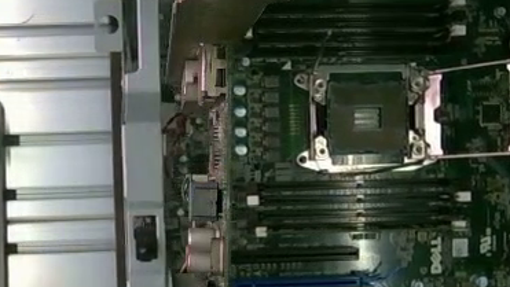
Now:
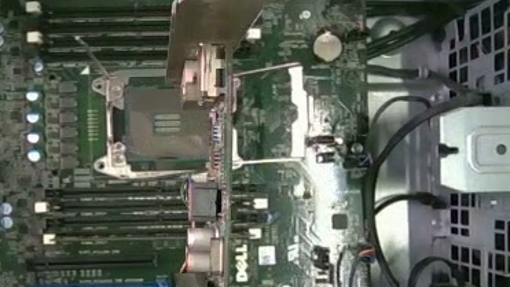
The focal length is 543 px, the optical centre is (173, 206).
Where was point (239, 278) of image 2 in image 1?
[434, 270]
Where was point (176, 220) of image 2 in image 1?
[373, 214]
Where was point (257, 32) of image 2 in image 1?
[463, 28]
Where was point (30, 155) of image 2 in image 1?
[237, 149]
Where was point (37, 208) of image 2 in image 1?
[249, 201]
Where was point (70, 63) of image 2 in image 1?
[272, 59]
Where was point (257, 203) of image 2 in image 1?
[461, 196]
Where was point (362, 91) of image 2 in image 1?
out of view
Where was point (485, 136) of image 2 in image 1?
out of view
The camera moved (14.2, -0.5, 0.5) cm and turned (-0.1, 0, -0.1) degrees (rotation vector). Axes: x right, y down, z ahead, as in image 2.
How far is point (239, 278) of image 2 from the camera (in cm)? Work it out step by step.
Match in image 1: (434, 270)
Lens distortion: small
Corrected for the turn = (434, 270) rotated by (0.1, 0, 0.1) degrees = (434, 269)
Disparity in x = 434 - 239 = 195 px
Pixels from centre = 434 - 173 = 261 px
Depth = (focal length * move right - pixels from centre * move ahead) / disparity = (543 * 14.2 - 261 * 0.5) / 195 = (7710.6 - 130.5) / 195 = 7580.1 / 195 = 38.9 cm
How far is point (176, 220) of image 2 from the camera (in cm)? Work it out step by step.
Match in image 1: (373, 214)
Lens distortion: small
Corrected for the turn = (373, 214) rotated by (0.1, 0, 0.1) degrees = (373, 213)
Disparity in x = 373 - 176 = 197 px
Pixels from centre = 373 - 173 = 200 px
Depth = (focal length * move right - pixels from centre * move ahead) / disparity = (543 * 14.2 - 200 * 0.5) / 197 = (7710.6 - 100) / 197 = 7610.6 / 197 = 38.6 cm
